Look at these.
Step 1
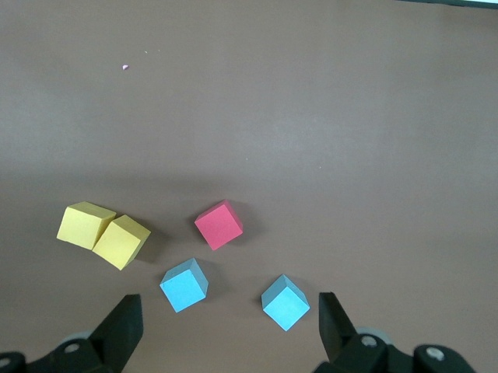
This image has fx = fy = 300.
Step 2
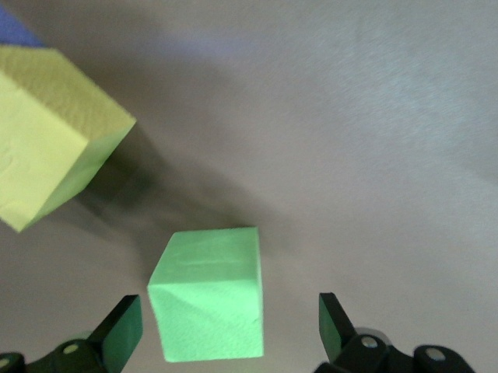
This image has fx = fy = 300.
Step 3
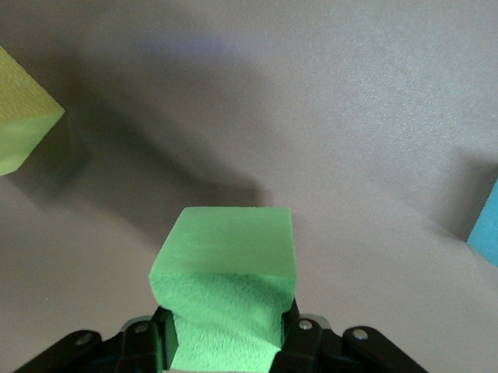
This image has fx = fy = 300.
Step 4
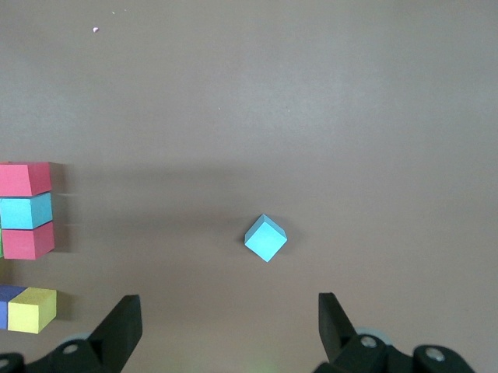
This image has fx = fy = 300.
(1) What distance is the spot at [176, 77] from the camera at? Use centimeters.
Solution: ~58 cm.
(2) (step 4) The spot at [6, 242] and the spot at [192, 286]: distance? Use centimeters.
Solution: ~37 cm.
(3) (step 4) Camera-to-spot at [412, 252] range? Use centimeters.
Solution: ~65 cm.
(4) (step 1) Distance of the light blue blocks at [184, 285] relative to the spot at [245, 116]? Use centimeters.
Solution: ~31 cm.
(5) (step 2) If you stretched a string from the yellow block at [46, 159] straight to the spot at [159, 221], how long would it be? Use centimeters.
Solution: ~9 cm.
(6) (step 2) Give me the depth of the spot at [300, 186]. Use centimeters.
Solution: ~20 cm.
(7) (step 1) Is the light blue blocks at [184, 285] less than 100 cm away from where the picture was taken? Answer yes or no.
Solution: Yes.
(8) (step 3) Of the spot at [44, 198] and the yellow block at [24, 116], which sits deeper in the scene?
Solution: The spot at [44, 198].
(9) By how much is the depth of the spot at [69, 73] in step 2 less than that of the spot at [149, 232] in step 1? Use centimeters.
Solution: 39 cm.
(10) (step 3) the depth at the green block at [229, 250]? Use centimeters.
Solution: ~13 cm.
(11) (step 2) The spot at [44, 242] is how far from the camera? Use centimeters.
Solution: ~22 cm.
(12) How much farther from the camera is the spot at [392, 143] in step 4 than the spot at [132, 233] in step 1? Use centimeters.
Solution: 10 cm.
